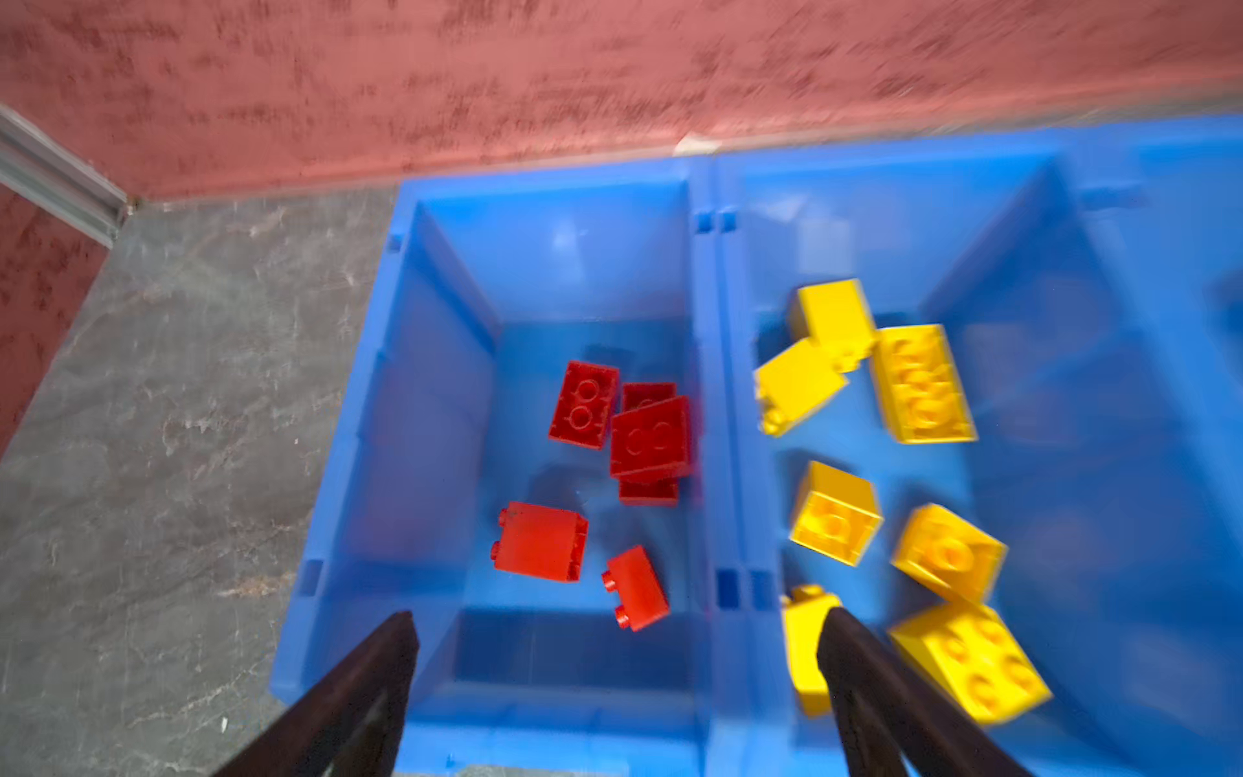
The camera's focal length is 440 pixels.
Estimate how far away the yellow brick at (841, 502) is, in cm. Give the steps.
Real size ≈ 4.1 cm
Opposite edges: (822, 553), (852, 475)
Apparent size = sqrt((852 - 822)^2 + (553 - 475)^2) = 84 px
Distance = focal length * real size / apparent size = 440 * 4.1 / 84 = 21.5 cm
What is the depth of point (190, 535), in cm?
28.3
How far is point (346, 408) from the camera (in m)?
0.174
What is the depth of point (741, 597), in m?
0.135
